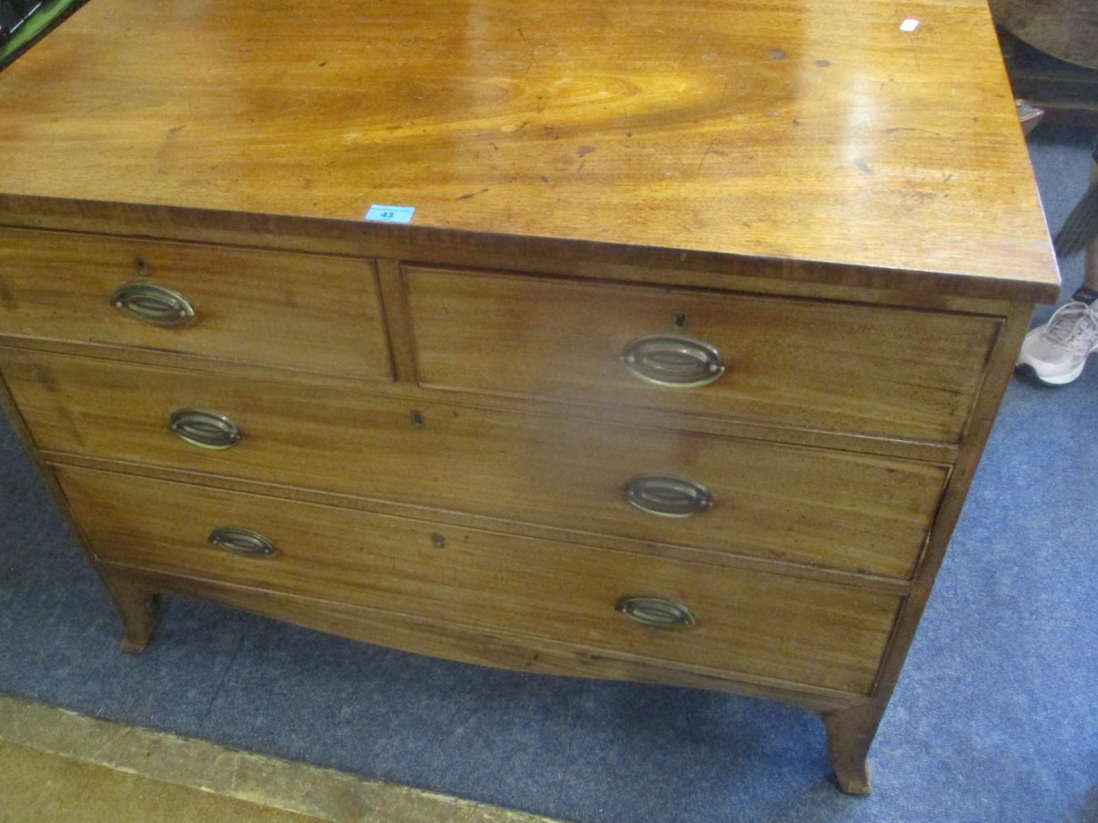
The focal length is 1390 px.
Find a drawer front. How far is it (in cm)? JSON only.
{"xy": [492, 458], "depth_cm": 156.4}
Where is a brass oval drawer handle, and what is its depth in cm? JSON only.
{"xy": [673, 360], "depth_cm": 139.0}
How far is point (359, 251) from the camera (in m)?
1.39
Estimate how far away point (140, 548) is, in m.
1.88
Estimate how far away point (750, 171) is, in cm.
138.0
